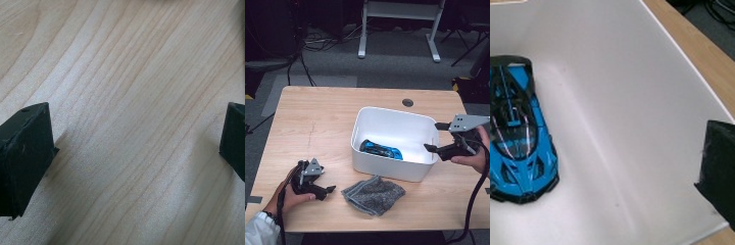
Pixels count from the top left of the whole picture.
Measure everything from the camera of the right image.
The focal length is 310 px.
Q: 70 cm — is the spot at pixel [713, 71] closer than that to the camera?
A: yes
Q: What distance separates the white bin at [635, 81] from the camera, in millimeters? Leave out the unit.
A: 271
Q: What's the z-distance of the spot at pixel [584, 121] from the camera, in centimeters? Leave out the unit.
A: 33.8
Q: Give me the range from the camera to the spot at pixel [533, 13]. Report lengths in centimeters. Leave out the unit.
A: 30.7
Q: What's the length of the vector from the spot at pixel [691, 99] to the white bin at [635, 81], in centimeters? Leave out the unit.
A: 6.4
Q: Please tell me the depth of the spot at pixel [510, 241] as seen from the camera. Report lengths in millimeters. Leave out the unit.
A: 251
